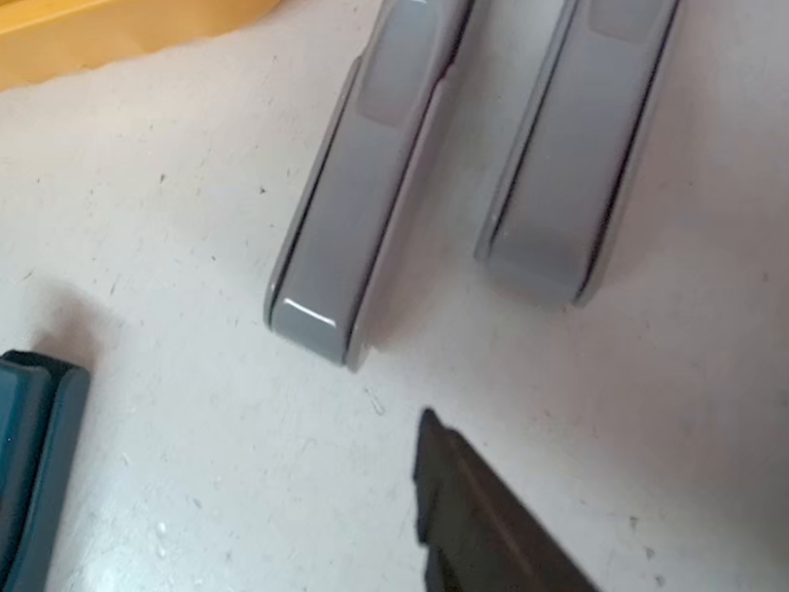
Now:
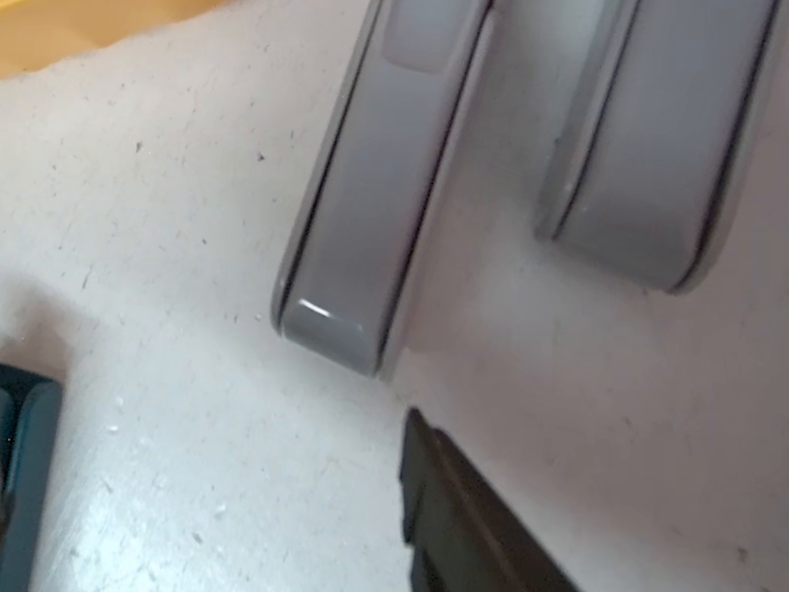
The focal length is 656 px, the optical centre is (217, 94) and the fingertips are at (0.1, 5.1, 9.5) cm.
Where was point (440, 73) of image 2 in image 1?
[399, 127]
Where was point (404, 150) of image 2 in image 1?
[370, 187]
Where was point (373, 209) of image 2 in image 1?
[345, 229]
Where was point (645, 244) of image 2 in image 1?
[548, 266]
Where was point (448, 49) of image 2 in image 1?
[406, 109]
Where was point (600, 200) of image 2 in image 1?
[516, 230]
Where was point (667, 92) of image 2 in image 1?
[567, 151]
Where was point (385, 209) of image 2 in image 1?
[354, 230]
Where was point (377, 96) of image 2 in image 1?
[352, 142]
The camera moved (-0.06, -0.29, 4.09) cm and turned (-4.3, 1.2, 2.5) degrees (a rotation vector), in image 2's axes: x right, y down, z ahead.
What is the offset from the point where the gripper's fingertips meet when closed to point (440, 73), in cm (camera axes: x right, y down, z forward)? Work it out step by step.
Match in image 1: (399, 127)
Lens distortion: small
Without the rotation = (399, 127) rotated by (4.3, -1.2, -2.5) degrees = (384, 70)
Disparity in x = 384 - 440 = -56 px
Pixels from centre = 384 - 217 = 167 px
Depth = (focal length * move right - pixels from centre * move ahead) / disparity = (656 * (-0.06) - 167 * 4.09) / (-56) = (-39.36 - 683.03) / (-56) = -722.39 / (-56) = 12.9 cm
Right of the camera = (x - centre x) * depth / focal length = (440 - 217) * 12.9 / 656 = 4.4 cm
Down from the camera = (y - centre y) * depth / focal length = (73 - 94) * 12.9 / 656 = -0.4 cm
From the fingertips = (right, down, depth) - fingertips = (4.4, -0.4, 12.9) - (0.1, 5.1, 9.5) = (4.3, -5.5, 3.4) cm
Between the fingers? no
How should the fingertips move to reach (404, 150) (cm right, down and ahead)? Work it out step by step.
Match in image 1: (370, 187)
Lens distortion: small
Without the rotation = (370, 187) rotated by (4.3, -1.2, -2.5) degrees = (357, 131)
Disparity in x = 357 - 404 = -47 px
Pixels from centre = 357 - 217 = 140 px
Depth = (focal length * move right - pixels from centre * move ahead) / disparity = (656 * (-0.06) - 140 * 4.09) / (-47) = (-39.36 - 572.6) / (-47) = -611.96 / (-47) = 13.0 cm
Right of the camera = (x - centre x) * depth / focal length = (404 - 217) * 13.0 / 656 = 3.7 cm
Down from the camera = (y - centre y) * depth / focal length = (150 - 94) * 13.0 / 656 = 1.1 cm
From the fingertips = (right, down, depth) - fingertips = (3.7, 1.1, 13.0) - (0.1, 5.1, 9.5) = (3.6, -4.0, 3.5) cm
Between the fingers? no
